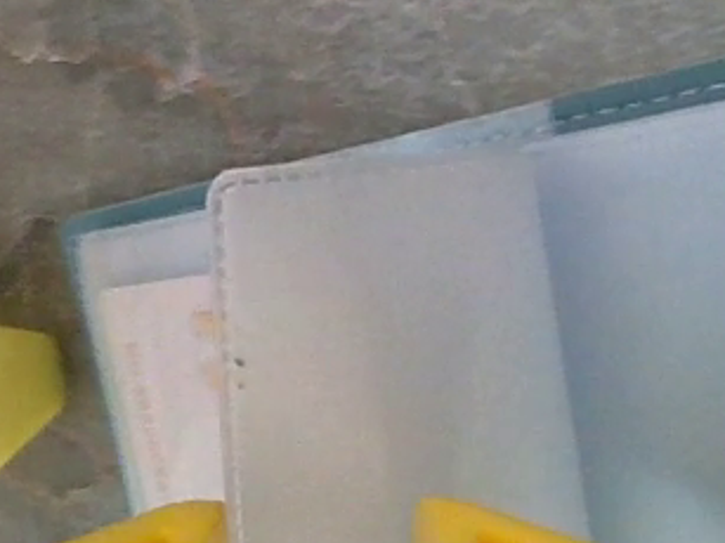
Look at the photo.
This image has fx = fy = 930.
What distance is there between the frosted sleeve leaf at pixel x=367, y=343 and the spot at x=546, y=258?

roughly 2.6 centimeters

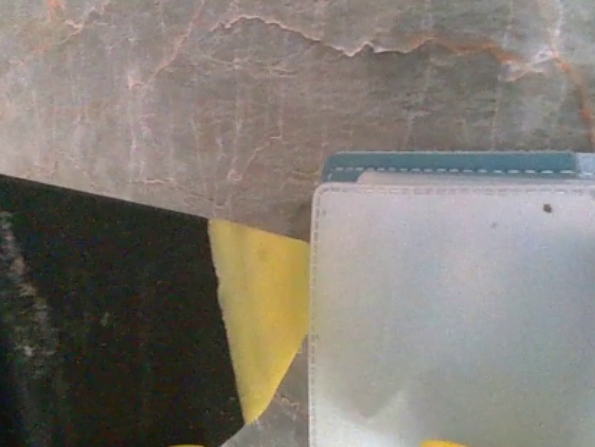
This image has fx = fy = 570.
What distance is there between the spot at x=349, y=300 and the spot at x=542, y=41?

roughly 5.8 centimeters

